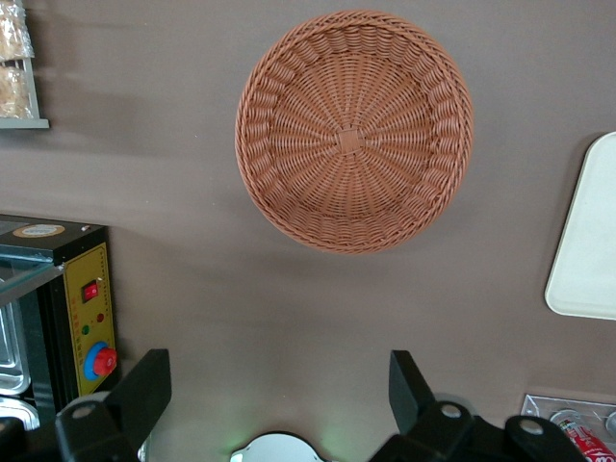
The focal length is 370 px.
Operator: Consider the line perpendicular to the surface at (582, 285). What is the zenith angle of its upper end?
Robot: 1°.
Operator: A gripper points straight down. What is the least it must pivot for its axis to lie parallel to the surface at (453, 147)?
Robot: 32°.
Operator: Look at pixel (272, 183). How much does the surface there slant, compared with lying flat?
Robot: 58°.
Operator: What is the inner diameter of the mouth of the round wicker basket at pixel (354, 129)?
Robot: 0.27 meters.
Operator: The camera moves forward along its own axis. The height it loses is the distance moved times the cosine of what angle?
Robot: 17°.
